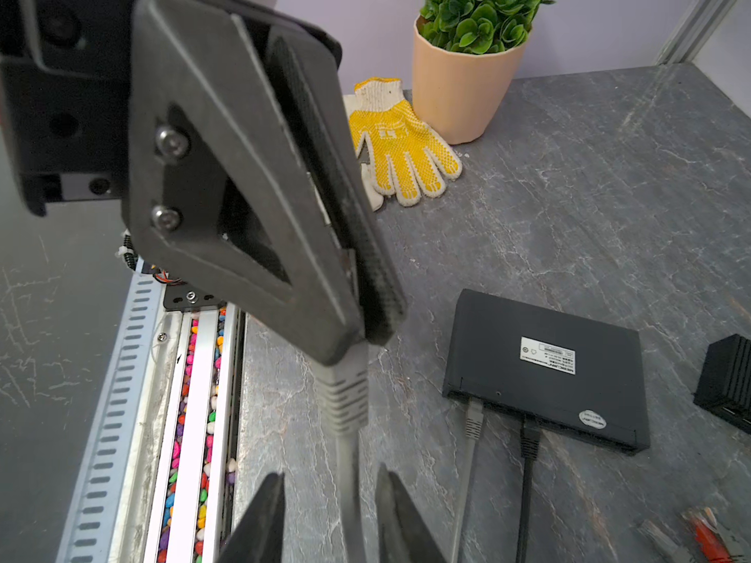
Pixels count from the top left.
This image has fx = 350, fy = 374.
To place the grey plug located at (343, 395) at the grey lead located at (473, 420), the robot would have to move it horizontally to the right in the image.
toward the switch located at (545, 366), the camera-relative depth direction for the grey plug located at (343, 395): farther
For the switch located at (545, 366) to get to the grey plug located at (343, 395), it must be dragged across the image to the left.
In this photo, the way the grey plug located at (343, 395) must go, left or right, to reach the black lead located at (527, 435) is right.
